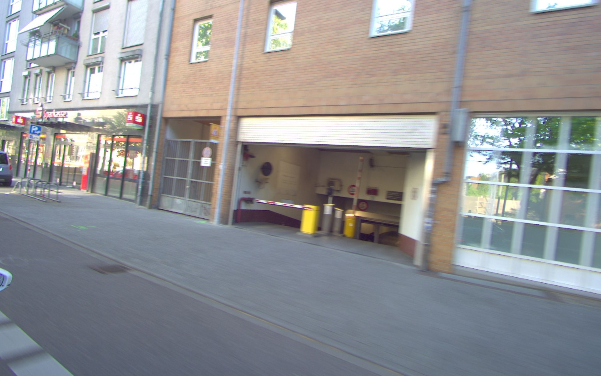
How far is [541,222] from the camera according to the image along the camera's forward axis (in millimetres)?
6954

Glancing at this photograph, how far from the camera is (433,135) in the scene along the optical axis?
8107 millimetres

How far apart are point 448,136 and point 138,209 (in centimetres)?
1183

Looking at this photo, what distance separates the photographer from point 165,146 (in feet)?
44.8

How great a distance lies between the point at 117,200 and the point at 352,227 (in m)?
11.1

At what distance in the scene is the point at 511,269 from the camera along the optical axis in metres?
7.21

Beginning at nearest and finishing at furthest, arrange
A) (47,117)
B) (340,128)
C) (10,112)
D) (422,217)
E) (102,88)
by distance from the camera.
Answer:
(422,217)
(340,128)
(102,88)
(47,117)
(10,112)

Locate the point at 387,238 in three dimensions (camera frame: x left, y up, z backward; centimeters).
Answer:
(-1095, -520, -3971)

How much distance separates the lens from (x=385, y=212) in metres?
21.0

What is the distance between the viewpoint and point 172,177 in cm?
1326

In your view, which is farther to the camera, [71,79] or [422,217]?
[71,79]

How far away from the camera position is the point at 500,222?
24.2 ft

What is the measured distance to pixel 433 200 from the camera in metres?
7.74

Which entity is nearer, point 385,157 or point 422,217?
point 422,217

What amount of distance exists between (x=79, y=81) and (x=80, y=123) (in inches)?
92.5

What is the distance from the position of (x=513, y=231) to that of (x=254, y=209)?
30.5ft

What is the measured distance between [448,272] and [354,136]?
14.2 ft

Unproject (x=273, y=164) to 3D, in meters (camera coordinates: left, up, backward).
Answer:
(1.31, 1.40, -14.27)

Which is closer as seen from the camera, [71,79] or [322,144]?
[322,144]

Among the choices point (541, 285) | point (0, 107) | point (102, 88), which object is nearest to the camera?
point (541, 285)

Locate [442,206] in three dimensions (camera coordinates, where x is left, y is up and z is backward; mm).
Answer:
(-3517, -248, -7752)

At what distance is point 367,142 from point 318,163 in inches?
363

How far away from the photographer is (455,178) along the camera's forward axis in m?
7.64
